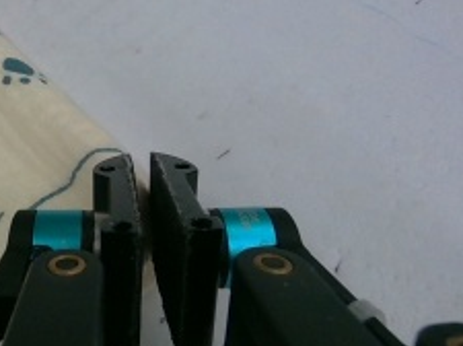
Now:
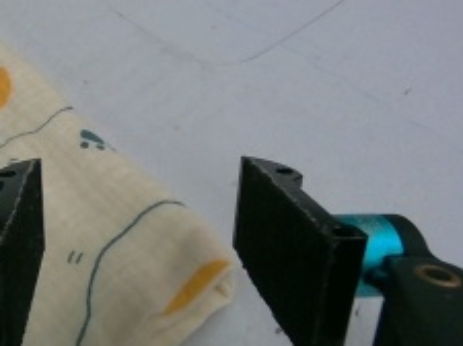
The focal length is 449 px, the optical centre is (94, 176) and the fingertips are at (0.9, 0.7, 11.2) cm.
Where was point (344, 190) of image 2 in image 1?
[331, 123]
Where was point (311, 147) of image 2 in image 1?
[298, 70]
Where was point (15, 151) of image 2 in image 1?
out of view
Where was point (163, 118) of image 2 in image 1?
[123, 40]
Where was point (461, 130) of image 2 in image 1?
out of view
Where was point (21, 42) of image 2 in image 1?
out of view
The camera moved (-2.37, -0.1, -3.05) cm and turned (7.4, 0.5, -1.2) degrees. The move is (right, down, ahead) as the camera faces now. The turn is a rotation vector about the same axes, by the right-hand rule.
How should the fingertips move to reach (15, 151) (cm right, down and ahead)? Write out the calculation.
In image 1: out of view, so can't triangulate
Depth by eye ≈ 19.0 cm
Right of the camera = (x - centre x) · depth / focal length = (15 - 94) · 19.0 / 449 = -3.3 cm
Down from the camera = (y - centre y) · depth / focal length = (151 - 176) · 19.0 / 449 = -1.1 cm
From the fingertips = (right, down, depth) - fingertips = (-3.3, -1.1, 19.0) - (0.9, 0.7, 11.2) = (-4.2, -1.8, 7.8) cm
Between the fingers? no
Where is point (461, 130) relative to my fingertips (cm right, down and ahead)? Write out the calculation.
In image 1: out of view, so can't triangulate
Depth by eye ≈ 16.7 cm
Right of the camera ≈ 13.8 cm
Down from the camera ≈ -1.7 cm
From the fingertips = (right, down, depth) - fingertips = (13.8, -1.7, 16.7) - (0.9, 0.7, 11.2) = (12.9, -2.4, 5.5) cm
Between the fingers? no
